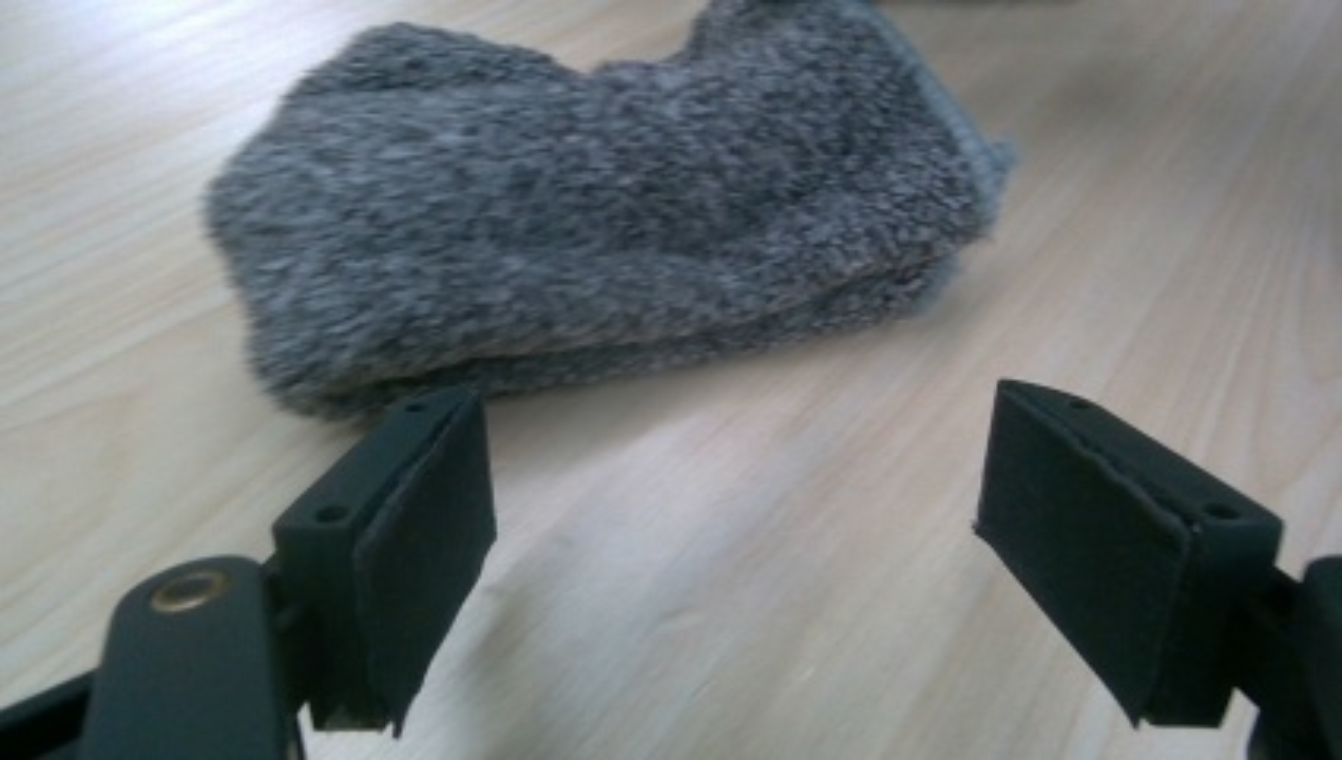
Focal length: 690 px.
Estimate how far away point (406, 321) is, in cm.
11.6
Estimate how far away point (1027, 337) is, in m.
0.164
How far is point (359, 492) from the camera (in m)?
0.068
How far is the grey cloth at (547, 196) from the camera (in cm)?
12.3
